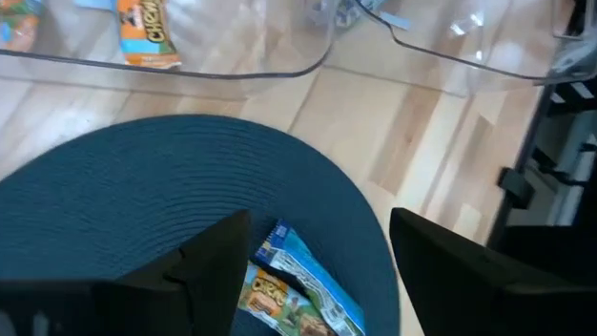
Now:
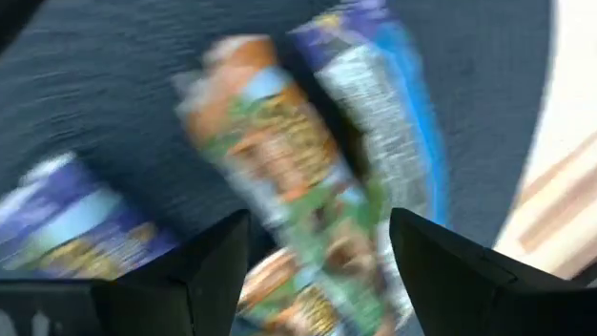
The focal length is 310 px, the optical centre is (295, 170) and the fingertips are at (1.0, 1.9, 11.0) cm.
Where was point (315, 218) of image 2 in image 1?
[289, 320]
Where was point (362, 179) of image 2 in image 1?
[304, 293]
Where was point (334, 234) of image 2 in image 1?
[301, 322]
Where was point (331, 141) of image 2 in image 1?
[283, 284]
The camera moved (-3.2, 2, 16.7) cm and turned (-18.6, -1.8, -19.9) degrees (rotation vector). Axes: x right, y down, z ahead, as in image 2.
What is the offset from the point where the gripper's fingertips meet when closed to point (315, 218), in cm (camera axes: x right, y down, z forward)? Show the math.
In image 1: (289, 320)
Lens distortion: small
Without the rotation = (289, 320) rotated by (18.6, 1.8, 19.9) degrees = (269, 203)
Shift in x = 269 − 315 = -46 px
Pixels from centre = 269 − 295 = -26 px
Depth = (focal length × move right − pixels from centre × move ahead) ÷ shift = (310 × (-3.2) − (-26) × 16.7) ÷ (-46) = (-992 − (-434.2)) ÷ (-46) = -557.8 ÷ (-46) = 12.1 cm
Right of the camera = (x − centre x) × depth ÷ focal length = (315 − 295) × 12.1 ÷ 310 = 0.8 cm
Down from the camera = (y − centre y) × depth ÷ focal length = (218 − 170) × 12.1 ÷ 310 = 1.9 cm
Offset = (right, down, depth) − fingertips = (0.8, 1.9, 12.1) − (1.0, 1.9, 11.0) = (-0.2, 0.0, 1.1) cm
If I closed now, would that point be between the fingertips? maybe
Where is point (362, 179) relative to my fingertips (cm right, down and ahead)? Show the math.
In image 1: (304, 293)
Lens distortion: small
Without the rotation = (304, 293) rotated by (18.6, 1.8, 19.9) degrees = (290, 186)
Shift in x = 290 − 362 = -72 px
Pixels from centre = 290 − 295 = -5 px
Depth = (focal length × move right − pixels from centre × move ahead) ÷ shift = (310 × (-3.2) − (-5) × 16.7) ÷ (-72) = (-992 − (-83.5)) ÷ (-72) = -908.5 ÷ (-72) = 12.6 cm
Right of the camera = (x − centre x) × depth ÷ focal length = (362 − 295) × 12.6 ÷ 310 = 2.7 cm
Down from the camera = (y − centre y) × depth ÷ focal length = (179 − 170) × 12.6 ÷ 310 = 0.4 cm
Offset = (right, down, depth) − fingertips = (2.7, 0.4, 12.6) − (1.0, 1.9, 11.0) = (1.7, -1.5, 1.6) cm
If I closed now, would that point be between the fingertips? no
